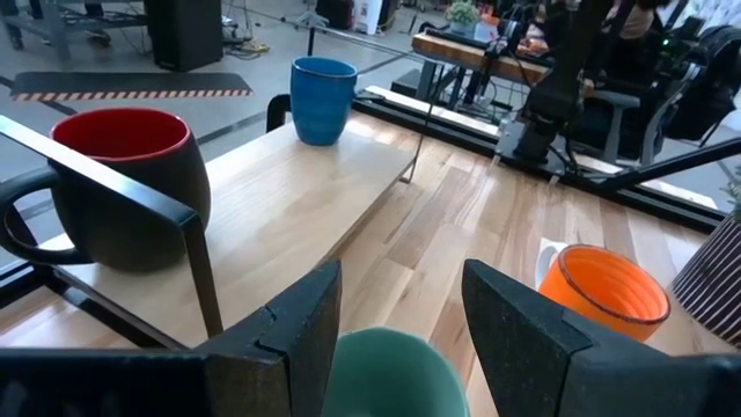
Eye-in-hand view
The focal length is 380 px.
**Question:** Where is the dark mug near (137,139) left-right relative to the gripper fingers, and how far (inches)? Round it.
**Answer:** Maybe 8 inches left.

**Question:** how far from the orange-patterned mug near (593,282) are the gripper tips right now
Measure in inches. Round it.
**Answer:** Roughly 12 inches.

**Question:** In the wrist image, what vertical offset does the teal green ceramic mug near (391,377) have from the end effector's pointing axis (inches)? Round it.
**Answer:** 5 inches down.

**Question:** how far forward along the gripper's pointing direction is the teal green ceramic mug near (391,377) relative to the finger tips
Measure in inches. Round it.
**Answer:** The teal green ceramic mug near (391,377): 4 inches.

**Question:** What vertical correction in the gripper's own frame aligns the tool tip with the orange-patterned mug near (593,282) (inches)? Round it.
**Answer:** The gripper should go 5 inches down.

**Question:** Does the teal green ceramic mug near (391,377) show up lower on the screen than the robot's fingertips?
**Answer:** Yes.

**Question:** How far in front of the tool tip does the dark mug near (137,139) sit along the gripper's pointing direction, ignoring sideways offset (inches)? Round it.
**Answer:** It's 8 inches.

